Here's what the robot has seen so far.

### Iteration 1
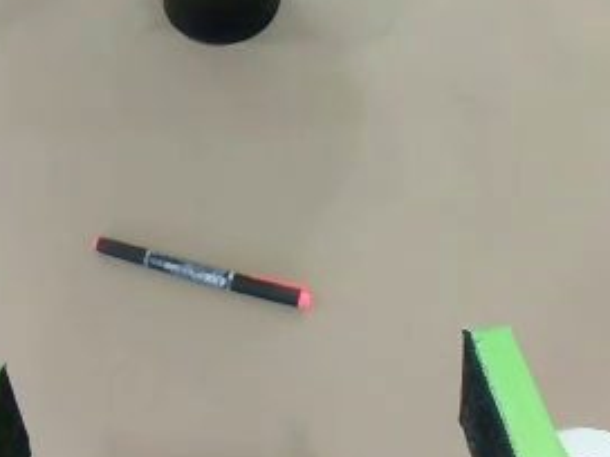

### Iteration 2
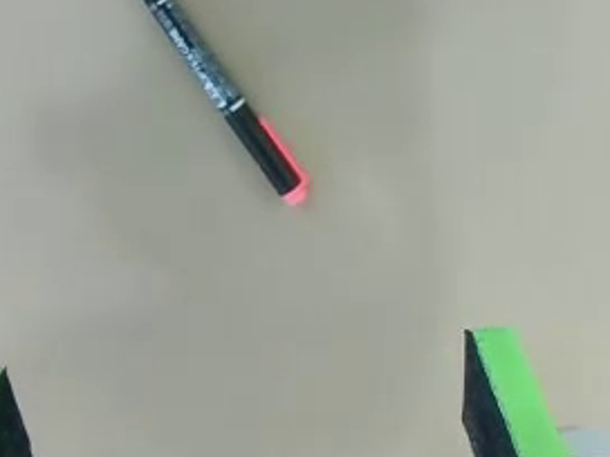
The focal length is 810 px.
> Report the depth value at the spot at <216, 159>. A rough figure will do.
0.34 metres
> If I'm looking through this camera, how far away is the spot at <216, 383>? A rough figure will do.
0.38 metres
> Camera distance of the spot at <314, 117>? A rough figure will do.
0.34 metres
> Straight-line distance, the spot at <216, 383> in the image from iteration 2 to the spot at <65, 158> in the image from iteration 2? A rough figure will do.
0.13 metres
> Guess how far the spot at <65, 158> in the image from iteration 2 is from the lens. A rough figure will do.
0.34 metres
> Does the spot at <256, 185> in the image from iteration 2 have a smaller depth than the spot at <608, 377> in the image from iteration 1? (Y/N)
Y
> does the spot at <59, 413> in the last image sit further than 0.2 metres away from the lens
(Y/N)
Y
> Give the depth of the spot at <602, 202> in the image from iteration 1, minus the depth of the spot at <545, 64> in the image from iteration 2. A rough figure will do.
0.17 metres
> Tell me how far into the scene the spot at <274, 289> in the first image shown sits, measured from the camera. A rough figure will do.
0.48 metres
